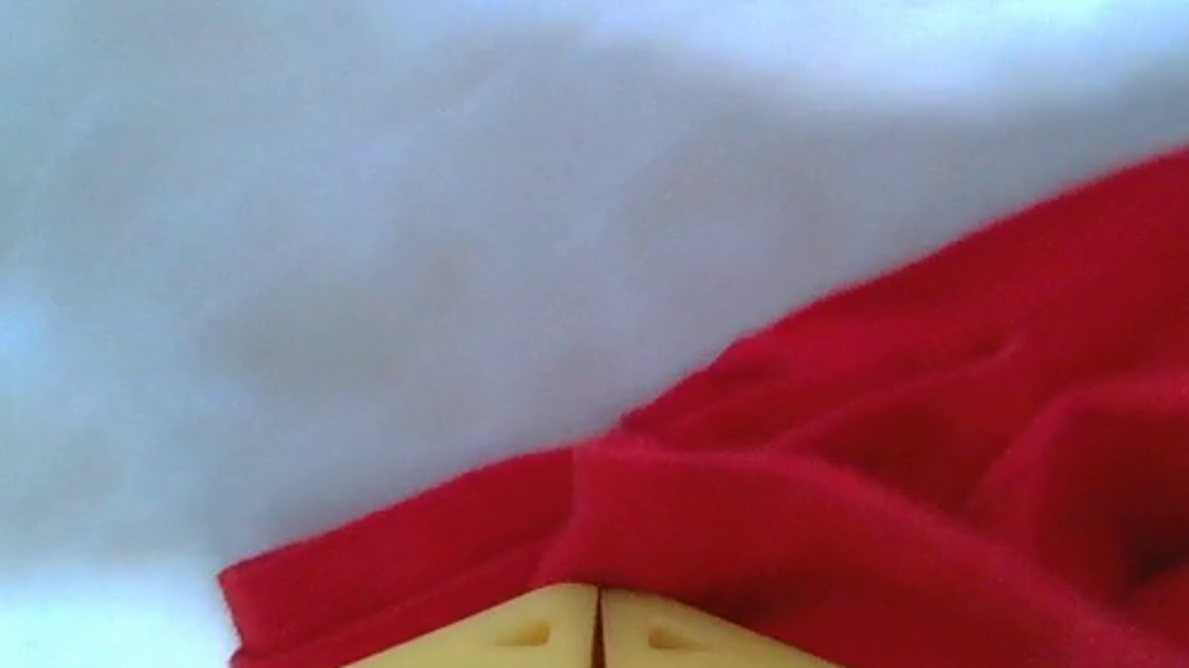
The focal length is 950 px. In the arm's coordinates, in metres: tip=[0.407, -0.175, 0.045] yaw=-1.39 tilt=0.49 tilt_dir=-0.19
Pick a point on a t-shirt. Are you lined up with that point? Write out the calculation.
T-shirt: pixel (997, 473)
Where the gripper would land: (567, 569)
Error right in the picture: about 0.052 m
Error up in the picture: about 0.012 m
Picture right, in the arm's axes = (cos(yaw), sin(yaw)) = (cos(-1.39), sin(-1.39)) = (0.180, -0.984)
Picture up, in the arm's axes = (-sin(yaw), cos(yaw)) = (0.984, 0.180)
Move = error right * picture right + error up * picture up = 0.052 * (0.180, -0.984) + 0.012 * (0.984, 0.180) = (0.021, -0.049) m
Target = tip + move = (0.407, -0.175) + (0.021, -0.049) = (0.428, -0.224) m
Length of the move = sqrt(0.021^2 + (-0.049)^2) = 0.053 m
Lined up (within 0.02 m)? 0.053 >= 0.02, so no
